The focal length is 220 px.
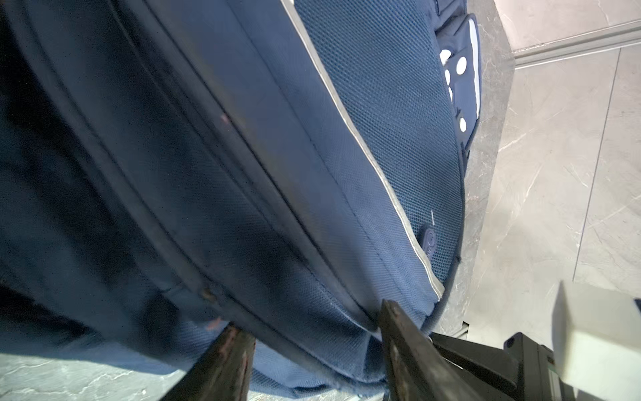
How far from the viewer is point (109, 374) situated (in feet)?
0.488

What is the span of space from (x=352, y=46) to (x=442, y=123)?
9.1 cm

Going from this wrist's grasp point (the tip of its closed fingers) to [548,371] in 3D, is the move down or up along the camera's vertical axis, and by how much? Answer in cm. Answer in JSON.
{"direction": "down", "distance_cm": 4.1}

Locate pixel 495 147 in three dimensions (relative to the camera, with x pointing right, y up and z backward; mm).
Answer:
(471, 110, -598)

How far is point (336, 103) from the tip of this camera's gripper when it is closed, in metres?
0.089

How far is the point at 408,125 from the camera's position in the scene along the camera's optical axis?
14.3 centimetres

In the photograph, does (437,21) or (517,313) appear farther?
(517,313)

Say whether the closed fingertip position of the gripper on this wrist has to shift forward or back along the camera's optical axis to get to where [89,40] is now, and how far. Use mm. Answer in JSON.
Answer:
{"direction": "back", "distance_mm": 23}

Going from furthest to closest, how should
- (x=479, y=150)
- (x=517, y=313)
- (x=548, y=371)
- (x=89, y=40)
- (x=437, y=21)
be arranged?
(x=517, y=313), (x=479, y=150), (x=437, y=21), (x=548, y=371), (x=89, y=40)

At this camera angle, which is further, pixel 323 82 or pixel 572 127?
pixel 572 127

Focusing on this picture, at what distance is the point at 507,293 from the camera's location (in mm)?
597

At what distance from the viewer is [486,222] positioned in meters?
0.650

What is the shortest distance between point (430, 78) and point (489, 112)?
51.4 cm

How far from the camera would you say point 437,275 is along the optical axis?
0.531 feet

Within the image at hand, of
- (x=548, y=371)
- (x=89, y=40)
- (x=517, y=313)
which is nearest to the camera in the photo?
(x=89, y=40)

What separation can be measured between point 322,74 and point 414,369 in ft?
0.342

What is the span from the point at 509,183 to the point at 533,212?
8.7cm

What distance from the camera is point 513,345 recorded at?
13.9cm

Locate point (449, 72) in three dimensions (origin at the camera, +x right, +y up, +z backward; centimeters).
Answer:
(10.0, 8.6, -17.1)

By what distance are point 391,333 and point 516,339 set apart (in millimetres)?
125

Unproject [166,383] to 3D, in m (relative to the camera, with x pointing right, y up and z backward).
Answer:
(-0.117, -0.137, -0.171)

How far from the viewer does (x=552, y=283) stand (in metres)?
0.539

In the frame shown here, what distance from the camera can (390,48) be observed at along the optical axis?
128 mm

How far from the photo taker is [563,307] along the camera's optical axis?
0.100 m

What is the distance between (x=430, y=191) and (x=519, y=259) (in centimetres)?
64.3

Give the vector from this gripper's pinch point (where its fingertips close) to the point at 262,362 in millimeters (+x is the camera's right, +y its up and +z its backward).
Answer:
(-25, -22, -9)

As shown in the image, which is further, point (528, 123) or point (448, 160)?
point (528, 123)
